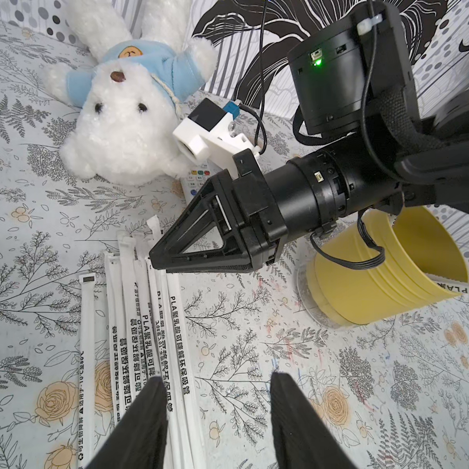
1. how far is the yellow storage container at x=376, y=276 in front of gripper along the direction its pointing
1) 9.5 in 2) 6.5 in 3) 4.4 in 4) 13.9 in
2
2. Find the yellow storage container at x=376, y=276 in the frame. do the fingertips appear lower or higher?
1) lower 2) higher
1
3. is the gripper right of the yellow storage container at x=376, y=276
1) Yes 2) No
2
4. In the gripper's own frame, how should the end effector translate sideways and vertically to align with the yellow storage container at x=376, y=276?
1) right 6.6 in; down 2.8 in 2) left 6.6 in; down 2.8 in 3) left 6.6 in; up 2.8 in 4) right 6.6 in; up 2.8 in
1
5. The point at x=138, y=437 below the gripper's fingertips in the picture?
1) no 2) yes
2
